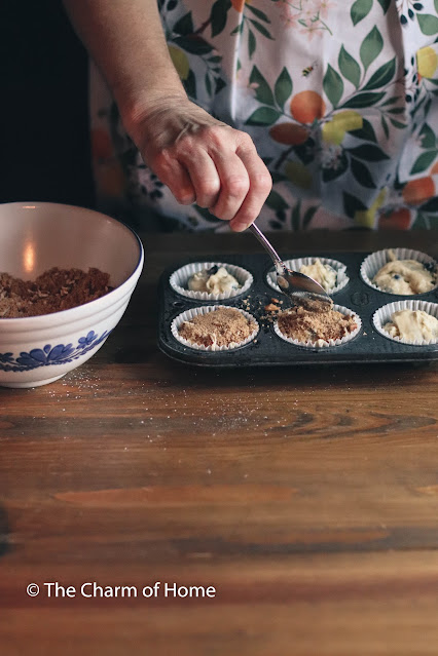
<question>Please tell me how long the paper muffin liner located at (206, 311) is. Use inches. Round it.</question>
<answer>3 in</answer>
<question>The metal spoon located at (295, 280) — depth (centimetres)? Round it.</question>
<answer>86 cm</answer>
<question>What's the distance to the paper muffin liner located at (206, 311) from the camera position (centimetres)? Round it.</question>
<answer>86 cm</answer>
